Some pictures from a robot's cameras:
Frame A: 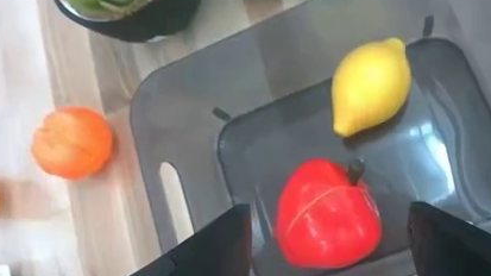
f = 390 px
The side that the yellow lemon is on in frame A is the right.
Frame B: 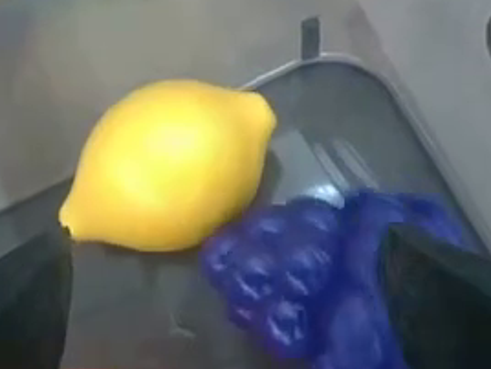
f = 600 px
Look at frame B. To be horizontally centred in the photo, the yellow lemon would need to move right.
